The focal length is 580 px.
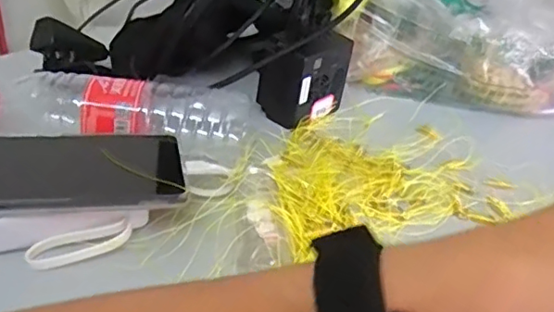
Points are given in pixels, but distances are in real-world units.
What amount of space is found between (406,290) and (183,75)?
1.347 feet

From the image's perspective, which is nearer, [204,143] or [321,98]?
[204,143]

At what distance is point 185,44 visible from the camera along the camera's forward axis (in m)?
0.523

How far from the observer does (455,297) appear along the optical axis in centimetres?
15.7

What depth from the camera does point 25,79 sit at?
1.458ft

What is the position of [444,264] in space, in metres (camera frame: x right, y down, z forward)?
(0.046, 0.030, 0.161)

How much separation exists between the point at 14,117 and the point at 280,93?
0.222 meters

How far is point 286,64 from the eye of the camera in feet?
1.648

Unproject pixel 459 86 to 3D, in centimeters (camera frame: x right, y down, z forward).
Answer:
(18.1, -6.9, 57.8)

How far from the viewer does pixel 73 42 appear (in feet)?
1.693

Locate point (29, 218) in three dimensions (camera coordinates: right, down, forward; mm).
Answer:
(-154, 39, 355)

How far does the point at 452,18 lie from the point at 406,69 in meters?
0.068

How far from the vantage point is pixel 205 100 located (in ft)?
1.498

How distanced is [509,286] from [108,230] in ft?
0.936

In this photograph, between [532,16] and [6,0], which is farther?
[6,0]

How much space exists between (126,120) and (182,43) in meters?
0.116

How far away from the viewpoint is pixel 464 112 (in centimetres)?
57.7

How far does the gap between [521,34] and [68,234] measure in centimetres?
42.9

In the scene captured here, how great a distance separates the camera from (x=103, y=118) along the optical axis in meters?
0.435

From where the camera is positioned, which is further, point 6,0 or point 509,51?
point 6,0

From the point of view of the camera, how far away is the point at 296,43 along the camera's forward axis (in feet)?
1.627

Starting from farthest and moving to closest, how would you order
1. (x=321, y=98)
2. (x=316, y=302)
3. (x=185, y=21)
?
1. (x=321, y=98)
2. (x=185, y=21)
3. (x=316, y=302)

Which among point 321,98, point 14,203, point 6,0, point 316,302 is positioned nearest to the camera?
point 316,302
